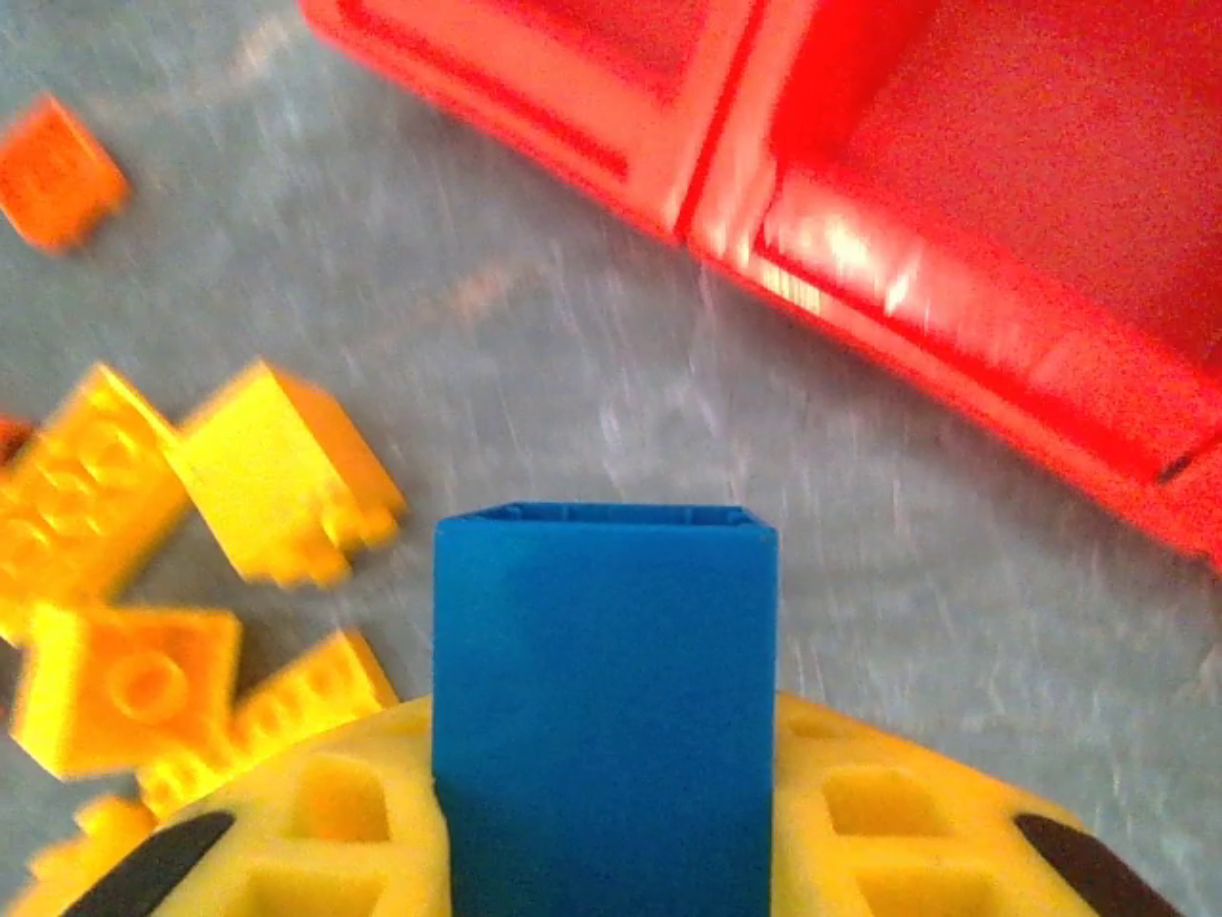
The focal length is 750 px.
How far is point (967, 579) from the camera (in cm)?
17.0
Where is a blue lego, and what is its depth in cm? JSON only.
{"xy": [604, 631], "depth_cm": 6.3}
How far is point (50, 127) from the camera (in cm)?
22.0
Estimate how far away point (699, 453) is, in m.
0.185
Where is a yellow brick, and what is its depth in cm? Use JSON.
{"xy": [90, 495], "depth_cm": 18.8}
